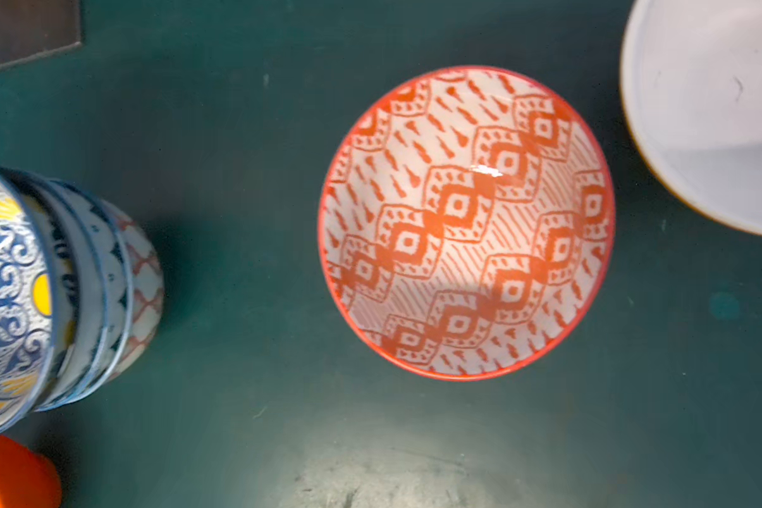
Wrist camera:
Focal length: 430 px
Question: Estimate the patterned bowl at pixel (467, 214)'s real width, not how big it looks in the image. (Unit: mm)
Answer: 119 mm

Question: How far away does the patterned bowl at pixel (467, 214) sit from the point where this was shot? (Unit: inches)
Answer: 8.4 in

